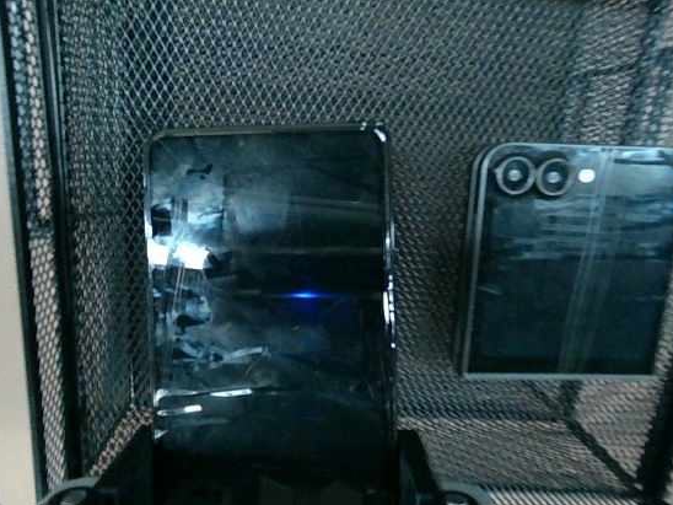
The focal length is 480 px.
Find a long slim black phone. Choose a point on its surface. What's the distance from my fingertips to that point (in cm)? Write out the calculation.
Where the fingertips would meet: pixel (282, 447), depth ≈ 16.4 cm
Long slim black phone: pixel (270, 297), depth ≈ 13.1 cm
Ahead = object depth − fingertip depth = 13.1 − 16.4 = -3.3 cm
Right of the fingertips ≈ -0.1 cm
Down from the fingertips ≈ -5.3 cm
Straight-line distance = √(ahead² + right² + down²) = √((-3.3)² + (-0.1)² + (-5.3)²) = 6.2 cm
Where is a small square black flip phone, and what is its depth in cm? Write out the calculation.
Position in the image: (575, 267)
Edge pixels: (563, 377), (584, 145)
Apparent span = √((584 − 563)² + (377 − 145)²) = 233 px
Real span ≈ 8.0 cm
Distance = focal length × real span / apparent span = 480 × 8.0 / 233 = 16.5 cm
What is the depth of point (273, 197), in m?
0.130
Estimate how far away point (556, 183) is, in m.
0.154
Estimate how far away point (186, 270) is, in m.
0.131
